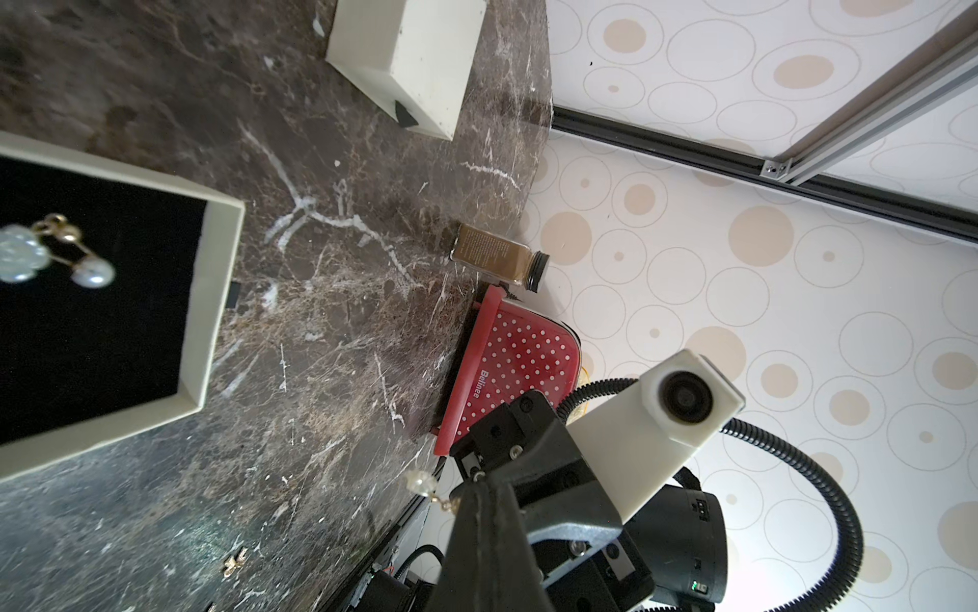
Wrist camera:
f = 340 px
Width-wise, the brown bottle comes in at 4.0 centimetres.
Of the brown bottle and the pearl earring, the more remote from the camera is the brown bottle.
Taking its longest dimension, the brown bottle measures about 10.3 centimetres.
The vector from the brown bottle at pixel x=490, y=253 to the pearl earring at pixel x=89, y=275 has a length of 31.0 centimetres.
